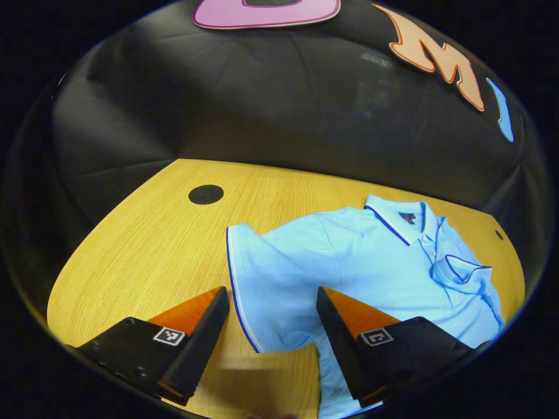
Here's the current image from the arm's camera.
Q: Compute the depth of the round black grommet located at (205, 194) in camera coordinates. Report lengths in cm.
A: 27.3 cm
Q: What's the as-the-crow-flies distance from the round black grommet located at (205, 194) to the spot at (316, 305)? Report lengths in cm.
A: 23.3 cm
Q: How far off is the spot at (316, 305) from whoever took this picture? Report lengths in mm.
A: 142 mm
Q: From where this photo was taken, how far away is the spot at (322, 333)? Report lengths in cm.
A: 12.1 cm
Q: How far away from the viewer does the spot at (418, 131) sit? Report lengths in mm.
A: 265 mm
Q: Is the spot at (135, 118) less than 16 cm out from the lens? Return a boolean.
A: false
